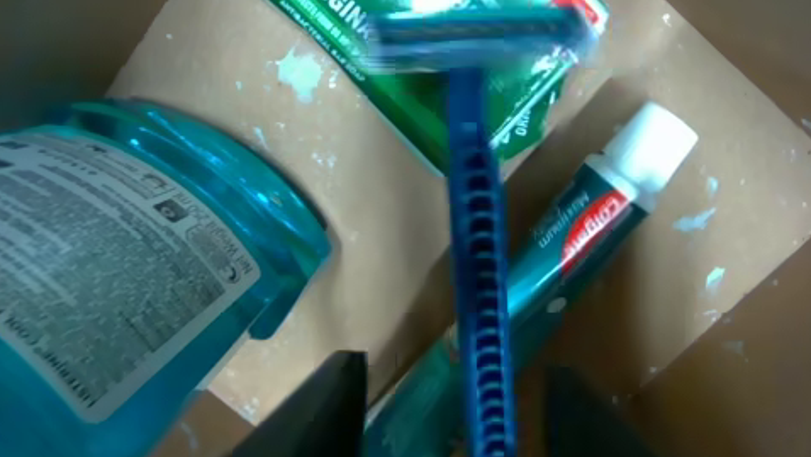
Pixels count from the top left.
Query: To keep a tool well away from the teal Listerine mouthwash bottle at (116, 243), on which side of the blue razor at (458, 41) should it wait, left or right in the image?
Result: right
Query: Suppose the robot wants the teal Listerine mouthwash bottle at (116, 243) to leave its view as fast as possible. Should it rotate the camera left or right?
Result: right
